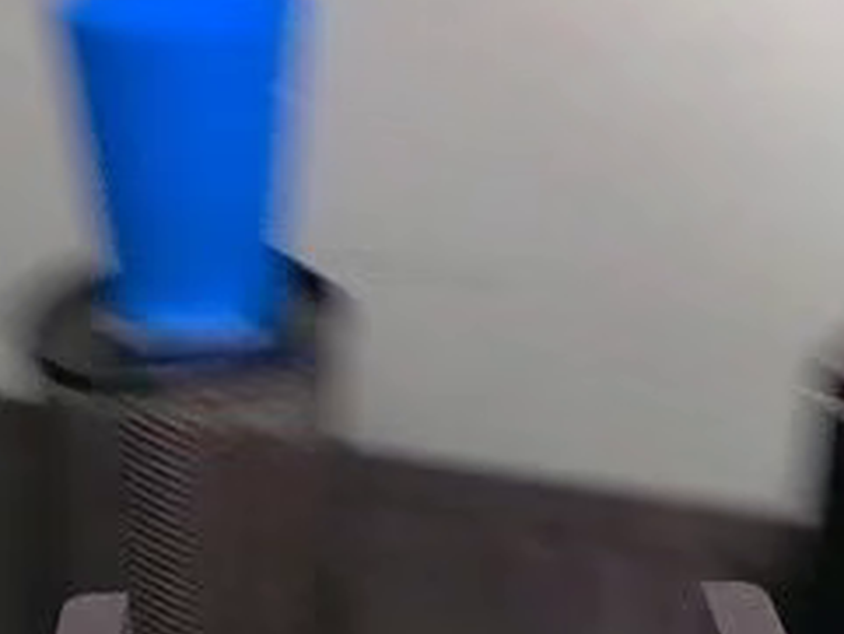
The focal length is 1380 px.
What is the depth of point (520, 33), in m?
0.68
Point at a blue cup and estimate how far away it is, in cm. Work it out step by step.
Location: (180, 47)
Opposite edges: (92, 159), (281, 159)
Size in the image = 281 − 92 = 189 px
Physical size ≈ 4.5 cm
Depth = focal length × physical size / size in the image = 1380 × 4.5 / 189 = 32.9 cm
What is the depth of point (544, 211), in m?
0.70
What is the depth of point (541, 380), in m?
0.73
